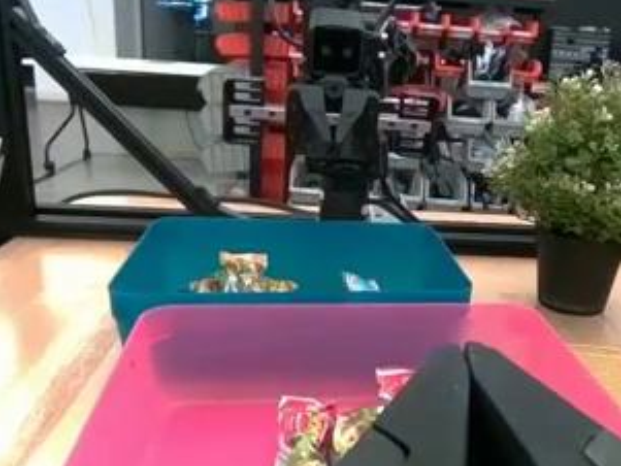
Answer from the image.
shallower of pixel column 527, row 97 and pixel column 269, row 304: Pixel column 269, row 304.
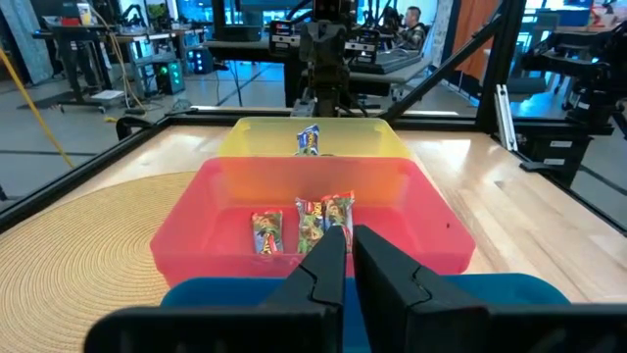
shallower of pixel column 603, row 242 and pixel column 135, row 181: Pixel column 603, row 242.
